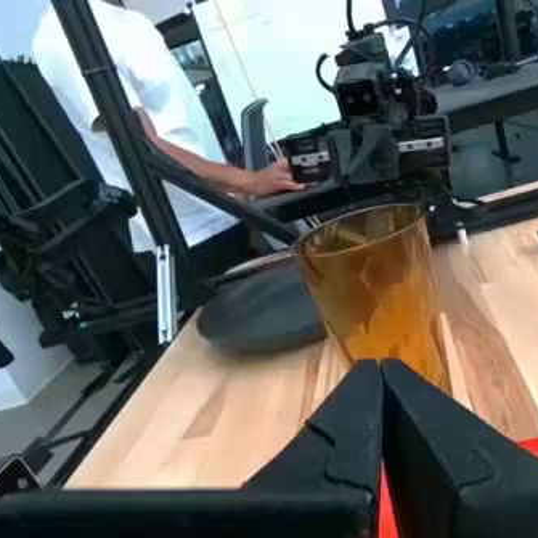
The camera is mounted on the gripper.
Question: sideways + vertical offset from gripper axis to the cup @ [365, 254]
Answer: Right 0.6 cm, down 2.9 cm.

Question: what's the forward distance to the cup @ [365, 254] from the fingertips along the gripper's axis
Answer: About 19.0 cm.

